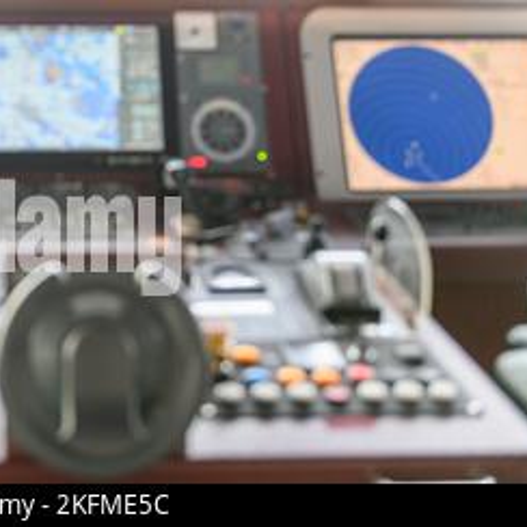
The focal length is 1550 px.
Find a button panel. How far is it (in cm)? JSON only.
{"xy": [331, 381], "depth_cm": 203.0}
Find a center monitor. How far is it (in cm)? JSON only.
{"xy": [42, 89], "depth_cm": 266.6}
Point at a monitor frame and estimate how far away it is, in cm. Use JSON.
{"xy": [52, 156], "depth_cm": 265.3}
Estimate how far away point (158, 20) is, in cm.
270.9
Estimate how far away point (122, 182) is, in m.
2.685
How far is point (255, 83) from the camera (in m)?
2.723
